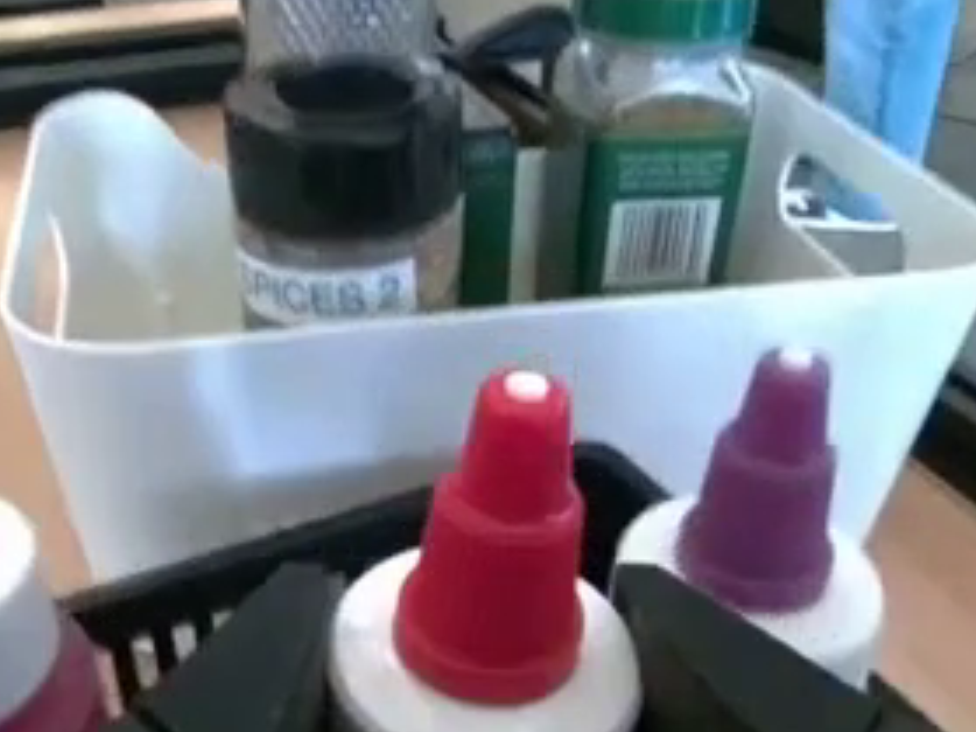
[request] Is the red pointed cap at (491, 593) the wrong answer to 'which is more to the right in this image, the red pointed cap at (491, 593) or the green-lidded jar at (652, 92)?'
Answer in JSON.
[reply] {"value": "yes"}
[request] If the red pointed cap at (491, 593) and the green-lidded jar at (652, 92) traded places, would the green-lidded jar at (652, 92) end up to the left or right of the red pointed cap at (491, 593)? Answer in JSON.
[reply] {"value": "left"}
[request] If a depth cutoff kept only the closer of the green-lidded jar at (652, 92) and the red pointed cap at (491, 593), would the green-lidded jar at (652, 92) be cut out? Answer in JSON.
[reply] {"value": "yes"}
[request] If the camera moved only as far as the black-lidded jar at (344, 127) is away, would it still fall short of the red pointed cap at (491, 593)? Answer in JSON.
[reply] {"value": "no"}
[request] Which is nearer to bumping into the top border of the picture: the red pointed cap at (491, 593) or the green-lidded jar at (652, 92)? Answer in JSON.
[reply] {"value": "the green-lidded jar"}
